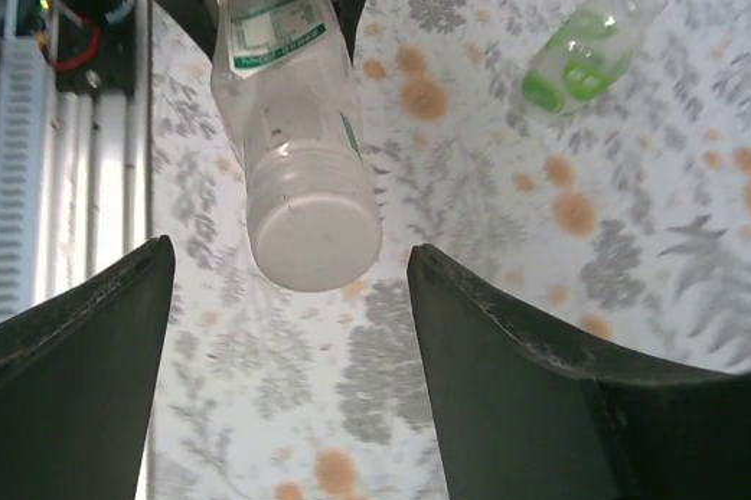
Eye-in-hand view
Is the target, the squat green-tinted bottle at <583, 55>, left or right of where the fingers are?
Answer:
Right for the squat green-tinted bottle at <583, 55>.
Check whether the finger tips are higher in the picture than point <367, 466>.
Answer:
Yes.
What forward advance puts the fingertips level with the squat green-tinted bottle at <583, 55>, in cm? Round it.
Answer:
About 29 cm along the axis.
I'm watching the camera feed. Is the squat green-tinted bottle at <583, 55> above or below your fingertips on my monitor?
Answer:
The squat green-tinted bottle at <583, 55> appears above the fingertips in the frame.
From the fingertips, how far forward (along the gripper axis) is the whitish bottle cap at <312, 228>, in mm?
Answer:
Still 12 mm.
